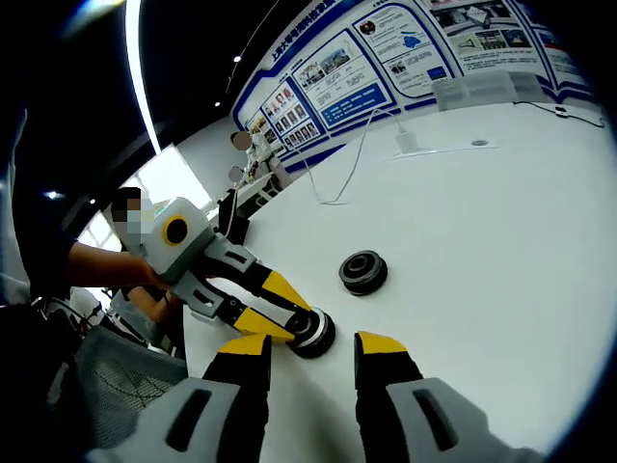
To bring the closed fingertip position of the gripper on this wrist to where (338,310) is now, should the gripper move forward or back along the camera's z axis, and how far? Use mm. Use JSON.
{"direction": "forward", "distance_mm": 51}

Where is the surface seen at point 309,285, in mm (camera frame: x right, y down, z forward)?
(-3, 53, 228)

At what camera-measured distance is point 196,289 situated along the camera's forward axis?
0.530 ft

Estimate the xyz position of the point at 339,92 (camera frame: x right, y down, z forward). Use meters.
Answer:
(0.322, -1.725, 1.933)

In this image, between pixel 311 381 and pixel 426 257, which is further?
pixel 426 257

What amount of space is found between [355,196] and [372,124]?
7.127 feet

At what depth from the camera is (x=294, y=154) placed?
3.301 metres

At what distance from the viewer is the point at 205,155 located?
3595mm

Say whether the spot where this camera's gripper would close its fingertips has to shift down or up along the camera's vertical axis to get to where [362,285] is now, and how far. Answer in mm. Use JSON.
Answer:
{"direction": "up", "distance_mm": 23}

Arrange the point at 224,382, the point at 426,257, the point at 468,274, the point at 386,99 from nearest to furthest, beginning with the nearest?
the point at 224,382 < the point at 468,274 < the point at 426,257 < the point at 386,99

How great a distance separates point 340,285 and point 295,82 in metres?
2.907

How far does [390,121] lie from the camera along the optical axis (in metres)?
1.851

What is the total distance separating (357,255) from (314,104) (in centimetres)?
275.9

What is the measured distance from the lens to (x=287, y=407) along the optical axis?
4.50 inches

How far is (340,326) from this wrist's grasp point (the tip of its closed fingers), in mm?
41

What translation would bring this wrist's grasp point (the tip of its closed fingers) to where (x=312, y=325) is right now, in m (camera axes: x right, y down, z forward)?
(-0.004, 0.005, 0.023)

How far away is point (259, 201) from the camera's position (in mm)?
2148

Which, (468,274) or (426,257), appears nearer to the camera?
(468,274)

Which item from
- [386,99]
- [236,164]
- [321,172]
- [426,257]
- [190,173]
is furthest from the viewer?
[236,164]

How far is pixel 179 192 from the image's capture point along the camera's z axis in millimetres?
3417

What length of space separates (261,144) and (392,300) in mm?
2350

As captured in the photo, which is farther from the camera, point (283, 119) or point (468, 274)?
point (283, 119)

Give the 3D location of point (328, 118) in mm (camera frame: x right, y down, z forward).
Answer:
(208, -1585, 2341)

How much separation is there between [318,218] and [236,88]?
12.978 feet

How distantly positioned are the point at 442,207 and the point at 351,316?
16.5 cm

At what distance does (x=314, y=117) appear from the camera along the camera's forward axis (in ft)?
8.043

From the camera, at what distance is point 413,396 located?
0.145 ft
